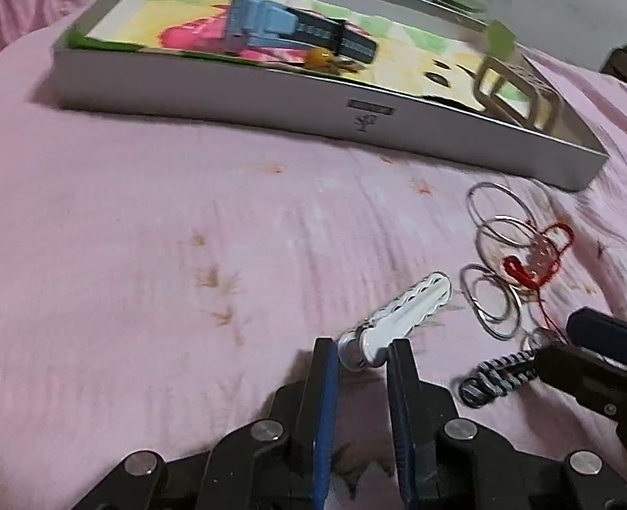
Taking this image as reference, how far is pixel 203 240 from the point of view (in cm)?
13.8

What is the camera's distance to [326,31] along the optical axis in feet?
0.723

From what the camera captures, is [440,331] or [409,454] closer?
[409,454]

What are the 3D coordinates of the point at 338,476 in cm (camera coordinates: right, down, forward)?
(0.5, 5.9, 9.9)

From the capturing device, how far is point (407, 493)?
0.067 m

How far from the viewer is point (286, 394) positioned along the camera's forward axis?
0.307ft

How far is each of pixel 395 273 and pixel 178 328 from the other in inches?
3.18

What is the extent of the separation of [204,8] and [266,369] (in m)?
0.300

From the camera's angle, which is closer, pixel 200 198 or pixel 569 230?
pixel 200 198

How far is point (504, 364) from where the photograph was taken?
0.135 m

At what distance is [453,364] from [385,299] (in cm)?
3.3

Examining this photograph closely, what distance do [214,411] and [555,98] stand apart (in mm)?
254

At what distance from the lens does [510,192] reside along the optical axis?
0.706ft

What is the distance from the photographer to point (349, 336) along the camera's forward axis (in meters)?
0.121

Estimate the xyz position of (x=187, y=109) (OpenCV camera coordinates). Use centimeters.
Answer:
(-6.3, -6.9, 18.5)

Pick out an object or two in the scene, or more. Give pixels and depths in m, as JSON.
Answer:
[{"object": "pink bedcover", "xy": [100, 263], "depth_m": 0.121}, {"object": "white hair clip", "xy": [406, 314], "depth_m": 0.132}]

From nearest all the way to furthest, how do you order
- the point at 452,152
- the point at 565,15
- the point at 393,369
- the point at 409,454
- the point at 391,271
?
the point at 409,454 < the point at 393,369 < the point at 391,271 < the point at 452,152 < the point at 565,15

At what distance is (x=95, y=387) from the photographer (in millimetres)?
92
